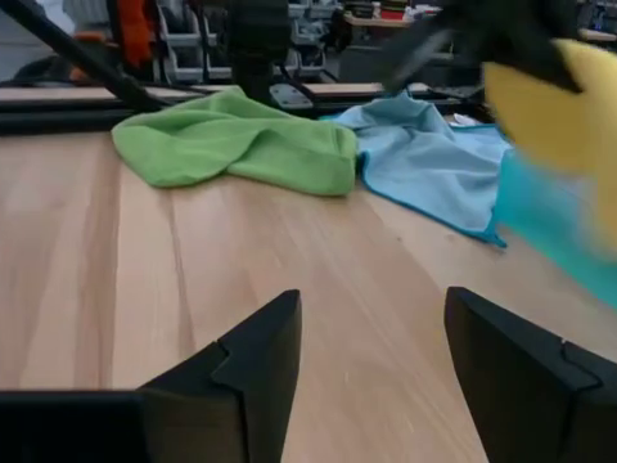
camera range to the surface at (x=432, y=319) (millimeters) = 293
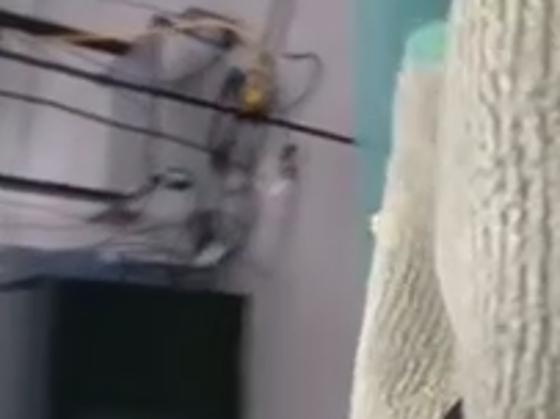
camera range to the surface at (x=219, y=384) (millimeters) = 2266
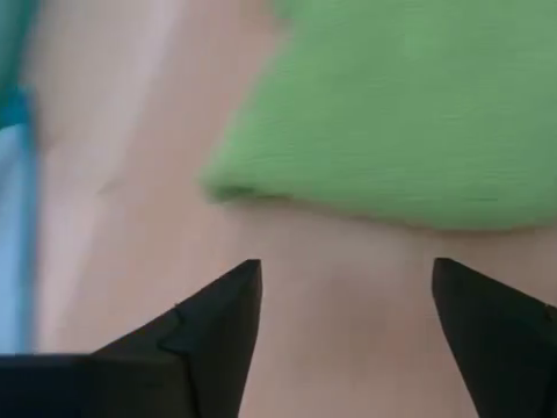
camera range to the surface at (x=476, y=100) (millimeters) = 123
